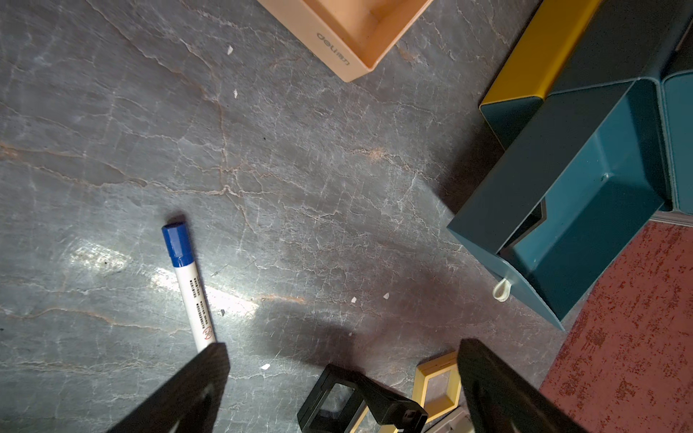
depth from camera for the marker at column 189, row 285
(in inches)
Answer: I'd say 7.8 inches.
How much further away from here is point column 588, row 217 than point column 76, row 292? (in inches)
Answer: My estimate is 5.5 inches.
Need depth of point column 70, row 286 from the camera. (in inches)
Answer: Its depth is about 7.0 inches.
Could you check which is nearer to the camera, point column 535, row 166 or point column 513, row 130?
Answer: Point column 535, row 166, I think.
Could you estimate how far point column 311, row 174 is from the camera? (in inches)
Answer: 9.4 inches, roughly.
